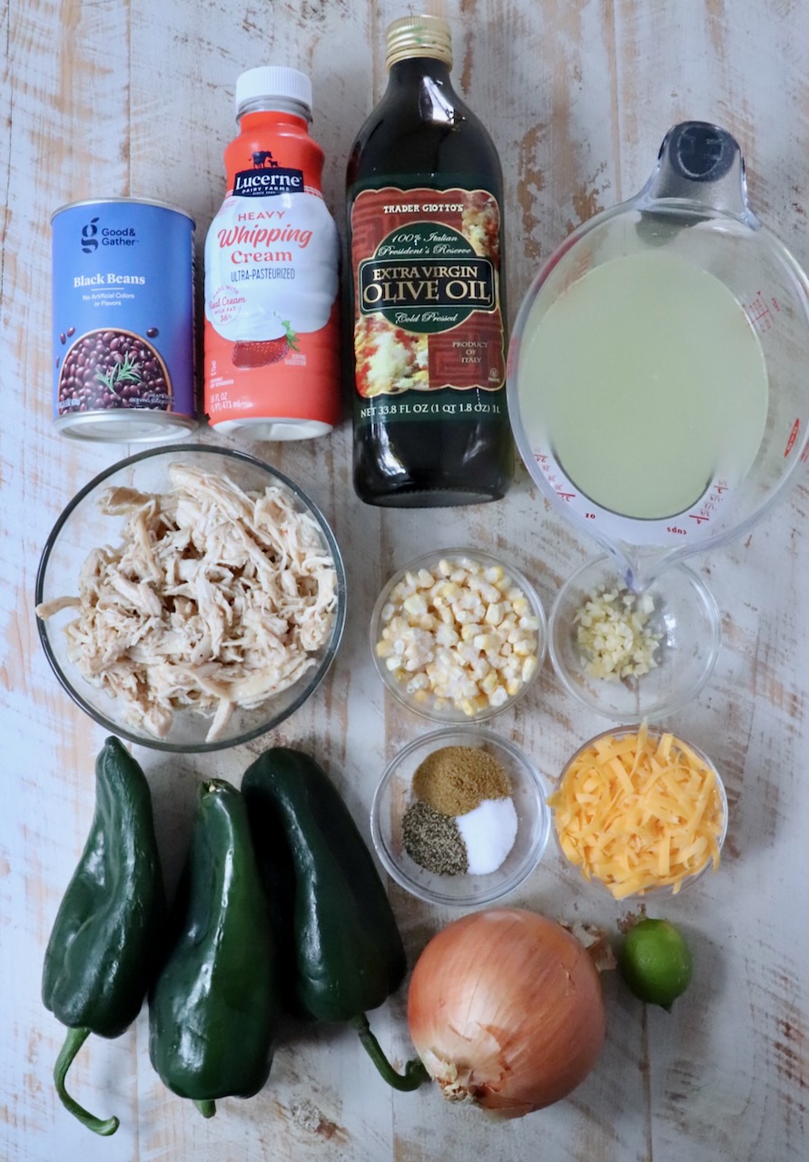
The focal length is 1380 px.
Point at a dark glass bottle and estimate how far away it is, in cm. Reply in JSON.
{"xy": [426, 289], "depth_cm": 68.6}
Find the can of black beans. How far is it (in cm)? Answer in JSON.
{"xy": [123, 320], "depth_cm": 68.9}
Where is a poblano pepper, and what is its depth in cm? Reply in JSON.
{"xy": [108, 920], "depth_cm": 69.1}
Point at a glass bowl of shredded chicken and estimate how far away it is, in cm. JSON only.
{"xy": [190, 597], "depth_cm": 70.5}
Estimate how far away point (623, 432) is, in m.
0.634
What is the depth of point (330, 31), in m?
0.747
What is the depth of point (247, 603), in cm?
70.1
